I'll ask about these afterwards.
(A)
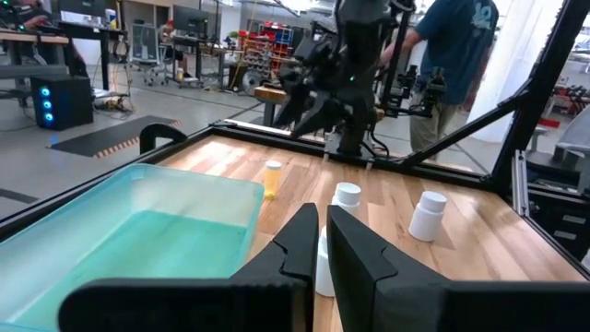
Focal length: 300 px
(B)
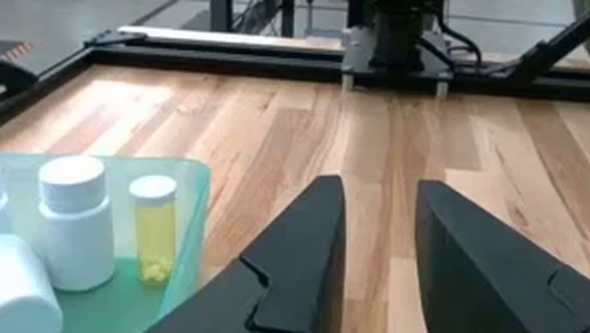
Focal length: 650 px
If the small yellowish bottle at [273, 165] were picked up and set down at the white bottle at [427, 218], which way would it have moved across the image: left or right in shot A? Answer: right
